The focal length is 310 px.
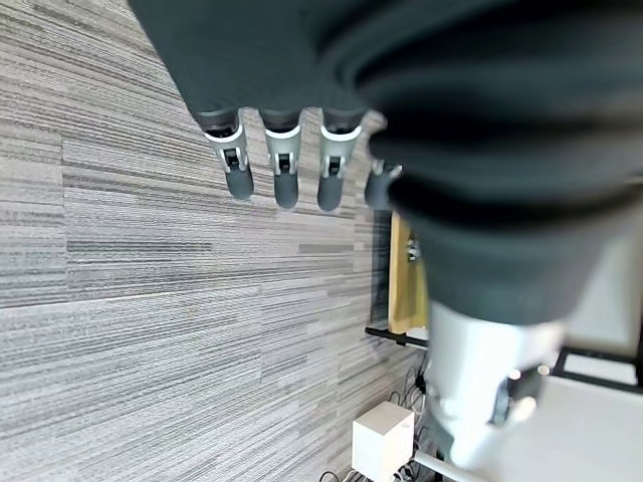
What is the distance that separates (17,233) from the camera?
481 millimetres

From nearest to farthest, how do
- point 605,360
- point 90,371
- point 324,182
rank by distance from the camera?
point 324,182 → point 90,371 → point 605,360

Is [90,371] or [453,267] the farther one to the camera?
[90,371]

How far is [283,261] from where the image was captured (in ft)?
3.018

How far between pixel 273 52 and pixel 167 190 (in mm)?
681

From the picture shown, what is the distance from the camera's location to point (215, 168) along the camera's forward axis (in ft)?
2.398

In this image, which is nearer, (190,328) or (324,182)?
(324,182)

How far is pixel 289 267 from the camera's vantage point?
94.0 cm

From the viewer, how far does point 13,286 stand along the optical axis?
1.579 ft

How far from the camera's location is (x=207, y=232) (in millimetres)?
731

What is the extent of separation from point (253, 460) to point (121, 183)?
2.608 ft

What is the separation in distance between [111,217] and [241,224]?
287 mm

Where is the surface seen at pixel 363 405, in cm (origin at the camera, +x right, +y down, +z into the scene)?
(14.6, 61.2, 131.0)

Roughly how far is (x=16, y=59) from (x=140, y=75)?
0.182 meters

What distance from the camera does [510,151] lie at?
51mm

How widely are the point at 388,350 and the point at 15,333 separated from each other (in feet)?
4.182

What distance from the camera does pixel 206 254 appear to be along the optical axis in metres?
0.733

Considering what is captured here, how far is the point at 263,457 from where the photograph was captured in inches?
35.91

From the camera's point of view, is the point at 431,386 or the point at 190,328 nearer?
the point at 431,386

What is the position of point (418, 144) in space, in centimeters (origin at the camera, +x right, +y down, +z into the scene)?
(1.8, -2.2, 6.1)

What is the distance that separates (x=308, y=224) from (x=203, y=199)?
35.6cm

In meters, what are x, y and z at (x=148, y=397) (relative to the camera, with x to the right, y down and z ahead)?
(-0.379, 0.291, 0.658)

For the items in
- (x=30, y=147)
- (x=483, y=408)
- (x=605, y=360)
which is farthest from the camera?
(x=605, y=360)
